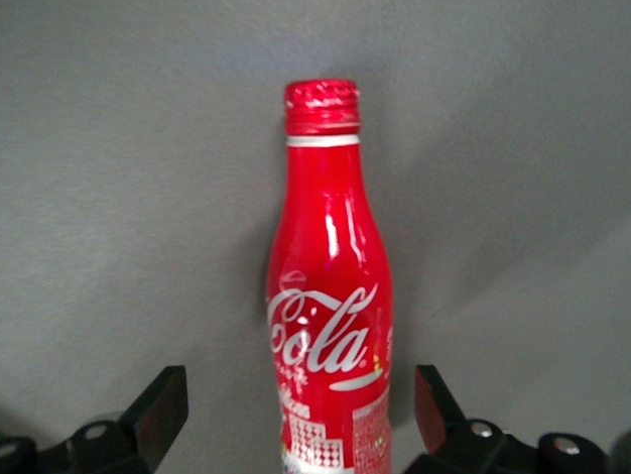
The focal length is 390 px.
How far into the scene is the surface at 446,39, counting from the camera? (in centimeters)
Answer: approx. 15.1 cm
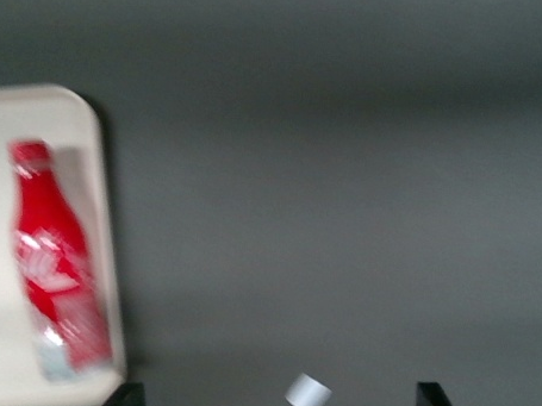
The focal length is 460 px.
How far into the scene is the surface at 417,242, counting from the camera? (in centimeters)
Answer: approx. 37.4 cm
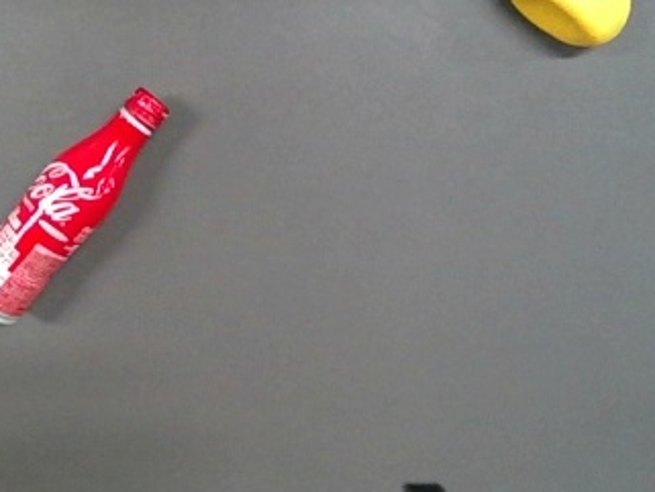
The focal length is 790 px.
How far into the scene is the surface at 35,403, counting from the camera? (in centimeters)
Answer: approx. 56.2 cm
